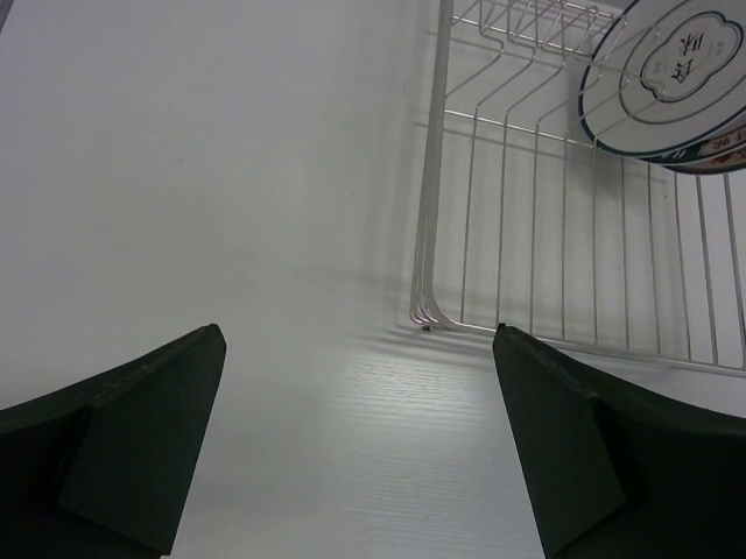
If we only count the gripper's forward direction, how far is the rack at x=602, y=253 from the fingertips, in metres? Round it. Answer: about 0.21m
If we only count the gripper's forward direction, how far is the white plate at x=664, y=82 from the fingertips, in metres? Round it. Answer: about 0.32m
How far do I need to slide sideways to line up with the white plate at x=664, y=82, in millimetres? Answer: 274mm right
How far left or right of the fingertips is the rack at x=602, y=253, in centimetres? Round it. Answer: 22cm right
